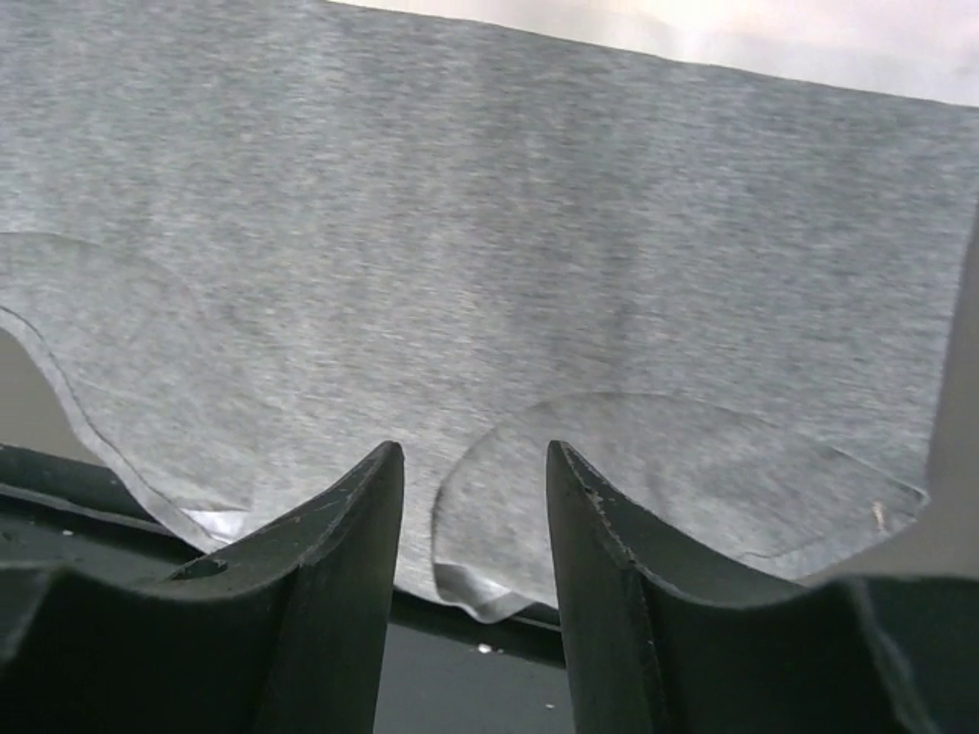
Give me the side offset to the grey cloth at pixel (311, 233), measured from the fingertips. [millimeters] Left 54 millimeters.
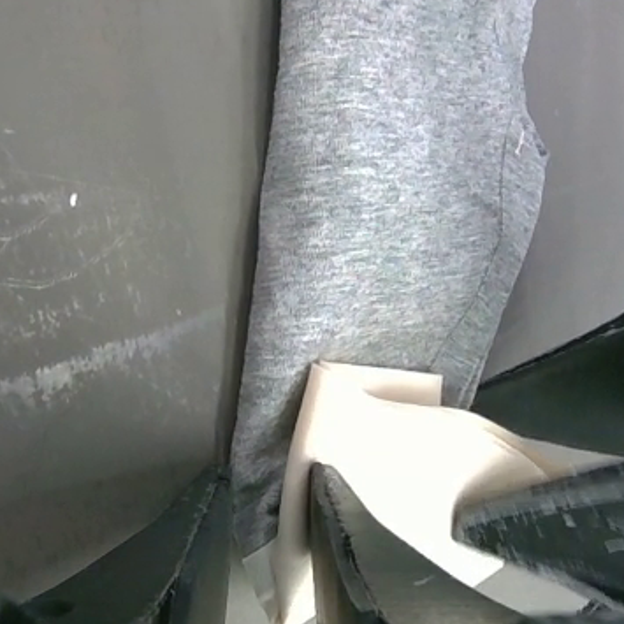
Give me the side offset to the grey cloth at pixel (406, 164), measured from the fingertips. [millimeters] Right 31 millimeters.
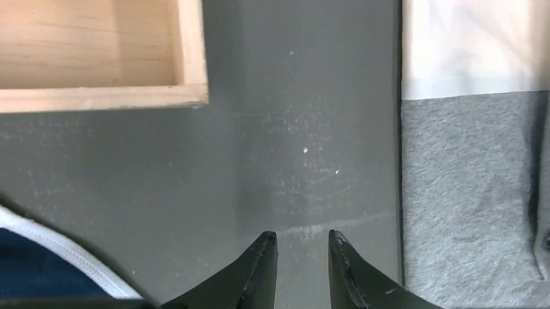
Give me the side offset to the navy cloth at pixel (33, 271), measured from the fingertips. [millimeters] Left 106 millimeters.
